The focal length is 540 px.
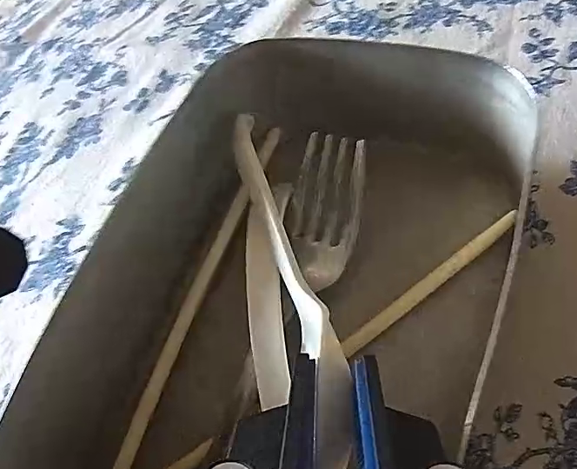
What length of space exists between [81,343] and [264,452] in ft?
0.32

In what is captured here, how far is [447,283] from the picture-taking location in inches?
7.11

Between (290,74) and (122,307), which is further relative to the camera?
(290,74)

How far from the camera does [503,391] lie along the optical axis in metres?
0.16

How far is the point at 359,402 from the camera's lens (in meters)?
0.10

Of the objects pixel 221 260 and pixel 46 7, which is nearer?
pixel 221 260

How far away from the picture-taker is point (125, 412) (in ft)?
0.59

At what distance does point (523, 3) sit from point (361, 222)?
0.571 ft

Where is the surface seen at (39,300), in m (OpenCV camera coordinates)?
(-0.116, 0.030, 0.228)

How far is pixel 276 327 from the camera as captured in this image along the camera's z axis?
0.16 metres

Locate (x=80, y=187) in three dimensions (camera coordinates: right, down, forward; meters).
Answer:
(-0.108, -0.025, 0.263)

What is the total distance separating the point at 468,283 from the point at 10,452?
16.0 cm

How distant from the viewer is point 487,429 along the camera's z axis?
5.96 inches

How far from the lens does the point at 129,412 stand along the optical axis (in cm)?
18.0

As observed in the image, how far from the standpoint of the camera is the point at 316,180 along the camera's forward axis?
21.1 centimetres

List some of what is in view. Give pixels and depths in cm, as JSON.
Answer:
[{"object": "white knife", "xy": [267, 299], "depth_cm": 16.7}, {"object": "metal tray", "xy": [517, 108], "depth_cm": 16.0}, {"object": "metal fork", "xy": [330, 212], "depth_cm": 20.3}]

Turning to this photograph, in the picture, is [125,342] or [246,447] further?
[125,342]

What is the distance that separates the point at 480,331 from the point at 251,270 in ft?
0.26
